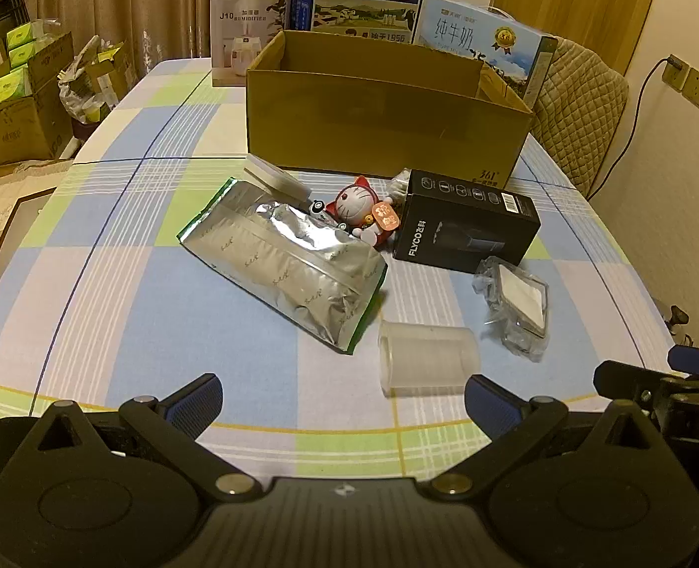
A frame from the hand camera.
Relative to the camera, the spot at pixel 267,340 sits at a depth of 282 millimetres.
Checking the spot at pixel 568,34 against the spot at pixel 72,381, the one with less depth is the spot at pixel 72,381.
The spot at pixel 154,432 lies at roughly 74 millimetres from the camera.
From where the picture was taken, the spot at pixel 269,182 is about 338 millimetres away.
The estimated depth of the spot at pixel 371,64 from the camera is 513 millimetres.
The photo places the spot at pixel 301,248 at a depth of 285 millimetres.
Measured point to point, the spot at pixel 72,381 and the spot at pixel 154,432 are 235 millimetres apart.
